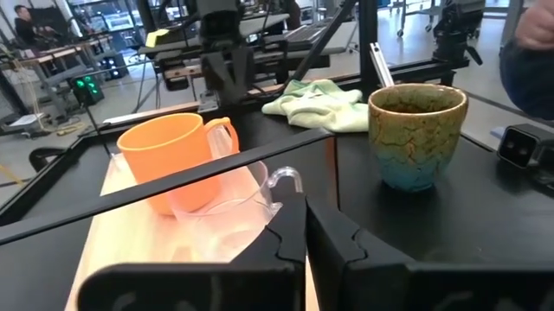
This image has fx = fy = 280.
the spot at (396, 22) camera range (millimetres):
4424
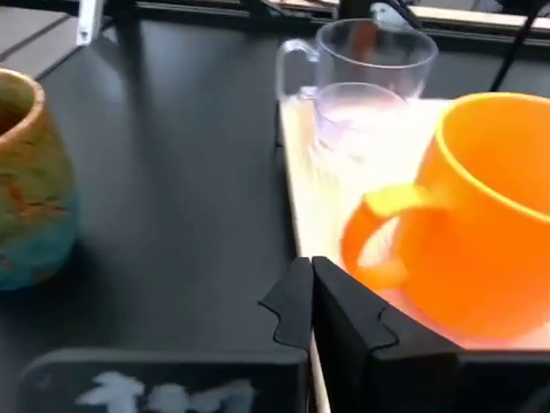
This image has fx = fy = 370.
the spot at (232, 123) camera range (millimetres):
382
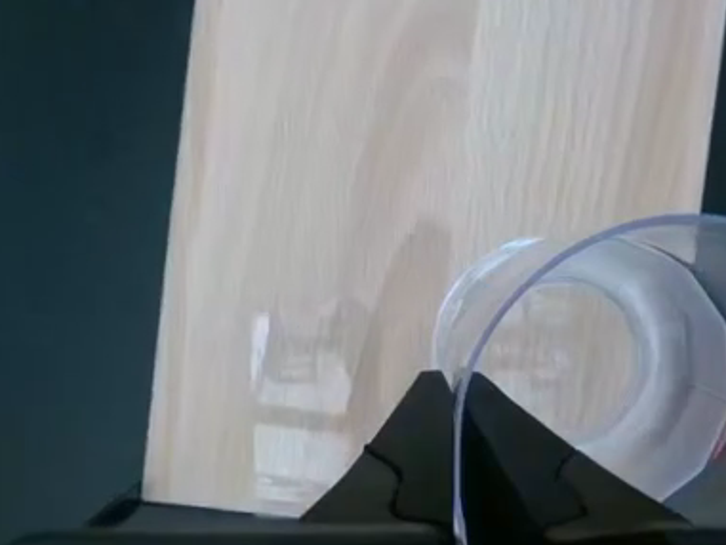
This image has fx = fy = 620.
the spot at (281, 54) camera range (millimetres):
235
